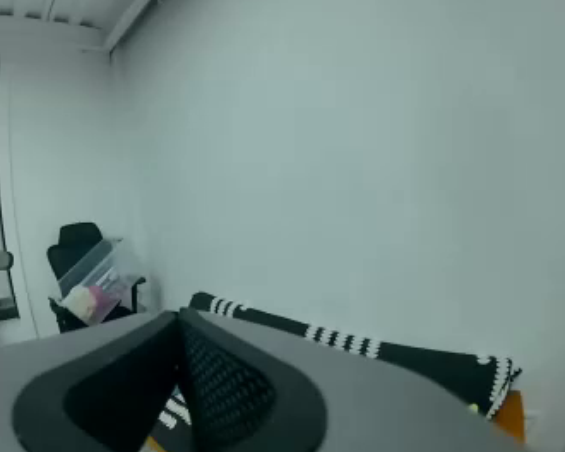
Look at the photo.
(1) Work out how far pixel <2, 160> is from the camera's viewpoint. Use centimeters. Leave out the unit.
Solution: 104.4
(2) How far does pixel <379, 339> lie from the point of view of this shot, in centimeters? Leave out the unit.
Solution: 104.6
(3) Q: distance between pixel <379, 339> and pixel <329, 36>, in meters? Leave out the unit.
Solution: 1.180
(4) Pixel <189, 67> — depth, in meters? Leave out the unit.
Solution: 1.310
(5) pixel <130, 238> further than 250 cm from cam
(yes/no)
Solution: no
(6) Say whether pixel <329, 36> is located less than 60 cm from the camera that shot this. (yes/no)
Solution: no
